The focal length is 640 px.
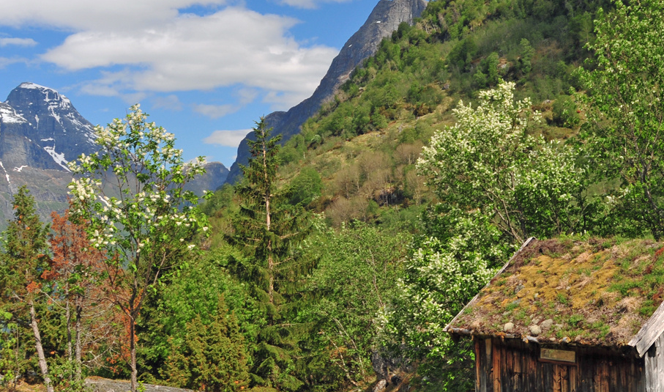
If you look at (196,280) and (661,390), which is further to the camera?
(196,280)

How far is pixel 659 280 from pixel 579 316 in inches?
83.4

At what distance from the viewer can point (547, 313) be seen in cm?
1556

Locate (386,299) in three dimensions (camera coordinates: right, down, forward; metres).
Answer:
(3.25, 6.06, 37.69)

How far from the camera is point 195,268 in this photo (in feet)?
143

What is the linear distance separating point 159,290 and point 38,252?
17434 millimetres

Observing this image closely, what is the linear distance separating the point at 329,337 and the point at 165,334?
42.2 ft

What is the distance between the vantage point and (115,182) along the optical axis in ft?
62.6

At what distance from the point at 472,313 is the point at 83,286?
1390cm

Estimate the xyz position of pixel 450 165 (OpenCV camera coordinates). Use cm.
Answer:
(435, -109, 2310)

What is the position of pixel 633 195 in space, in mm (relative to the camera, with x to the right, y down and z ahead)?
(10659, -26, 21392)

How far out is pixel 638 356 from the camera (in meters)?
13.3

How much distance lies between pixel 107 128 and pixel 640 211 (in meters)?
17.8

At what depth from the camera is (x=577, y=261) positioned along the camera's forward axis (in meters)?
17.2

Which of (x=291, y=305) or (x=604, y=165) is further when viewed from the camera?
(x=291, y=305)

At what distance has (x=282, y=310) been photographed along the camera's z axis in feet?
129

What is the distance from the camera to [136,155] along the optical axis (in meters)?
18.4

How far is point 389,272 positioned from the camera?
41.0 m

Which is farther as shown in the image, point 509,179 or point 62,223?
point 62,223

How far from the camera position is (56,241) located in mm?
34441

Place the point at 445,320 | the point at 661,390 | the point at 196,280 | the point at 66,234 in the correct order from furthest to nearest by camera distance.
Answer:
the point at 196,280 → the point at 66,234 → the point at 445,320 → the point at 661,390

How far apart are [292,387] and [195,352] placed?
1382 cm

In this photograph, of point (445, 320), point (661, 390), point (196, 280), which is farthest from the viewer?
point (196, 280)
